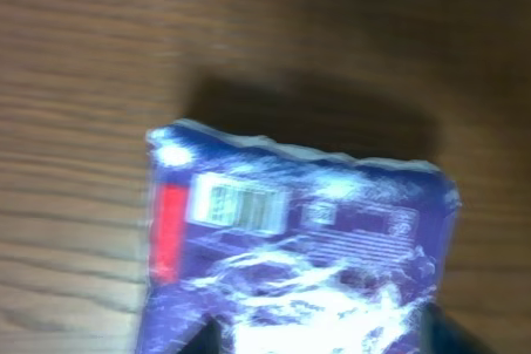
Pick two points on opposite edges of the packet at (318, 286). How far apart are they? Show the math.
Real size ≈ 10.5 cm
Edge pixels: (150, 257), (422, 305)
Size in the image = √((422 - 150)² + (305 - 257)²) = 276 px
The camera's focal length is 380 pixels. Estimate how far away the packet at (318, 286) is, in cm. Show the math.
Distance = focal length × real size / size in the image = 380 × 10.5 / 276 = 14.5 cm
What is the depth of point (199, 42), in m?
0.179
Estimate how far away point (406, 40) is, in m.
0.192
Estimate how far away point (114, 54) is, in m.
0.175
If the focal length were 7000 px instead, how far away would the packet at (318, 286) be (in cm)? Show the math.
Distance = focal length × real size / size in the image = 7000 × 10.5 / 276 = 266.3 cm
